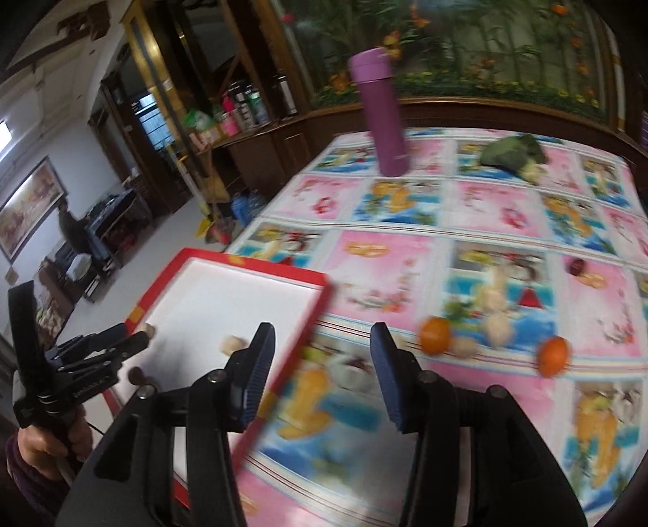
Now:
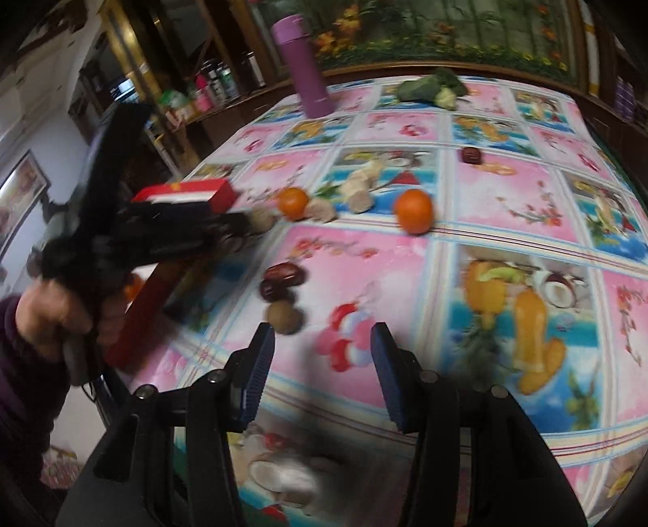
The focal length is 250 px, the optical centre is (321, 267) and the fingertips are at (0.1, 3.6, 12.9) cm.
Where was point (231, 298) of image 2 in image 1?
[375, 454]
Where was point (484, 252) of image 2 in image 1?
[589, 386]
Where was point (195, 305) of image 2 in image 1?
[318, 455]
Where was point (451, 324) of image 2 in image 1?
[565, 456]
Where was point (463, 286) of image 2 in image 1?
[576, 422]
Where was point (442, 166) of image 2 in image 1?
[555, 281]
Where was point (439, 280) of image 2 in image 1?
[561, 420]
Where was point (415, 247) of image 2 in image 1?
[547, 389]
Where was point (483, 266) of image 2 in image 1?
[588, 400]
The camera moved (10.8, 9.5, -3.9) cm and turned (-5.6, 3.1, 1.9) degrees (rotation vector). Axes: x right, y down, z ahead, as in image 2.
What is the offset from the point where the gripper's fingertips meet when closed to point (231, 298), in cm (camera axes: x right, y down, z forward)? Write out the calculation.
Same point in image 1: (375, 454)
Lens distortion: too large to triangulate
Depth: about 19.5 cm
Right of the camera: about -7.3 cm
Down from the camera: about 2.6 cm
From the fingertips = (right, down, depth) - fingertips = (-7.3, 2.6, 19.5) - (0.1, 3.6, 12.9) = (-7.4, -1.0, 6.6) cm
Would the fingertips close on that exact spot? no
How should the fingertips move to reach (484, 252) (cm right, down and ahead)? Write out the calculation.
Same point in image 1: (589, 386)
Lens distortion: too large to triangulate
Depth: about 15.4 cm
Right of the camera: about 11.9 cm
Down from the camera: about -1.1 cm
From the fingertips = (right, down, depth) - fingertips = (11.9, -1.1, 15.4) - (0.1, 3.6, 12.9) = (11.8, -4.7, 2.5) cm
Would the fingertips close on that exact spot? no
